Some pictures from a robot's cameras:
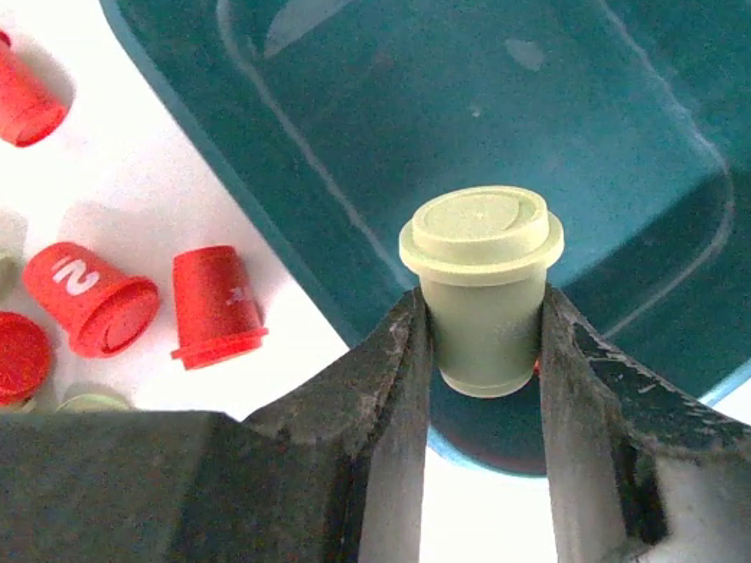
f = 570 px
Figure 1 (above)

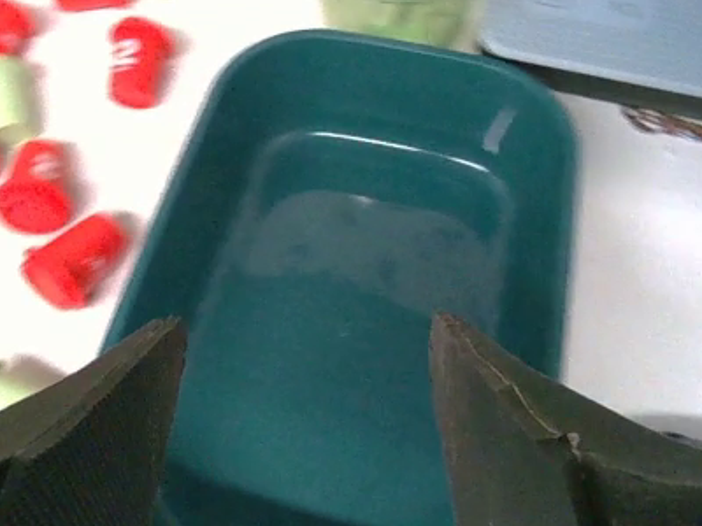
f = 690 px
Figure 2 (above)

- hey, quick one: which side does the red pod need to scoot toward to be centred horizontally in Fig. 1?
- right
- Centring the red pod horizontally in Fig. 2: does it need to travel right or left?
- right
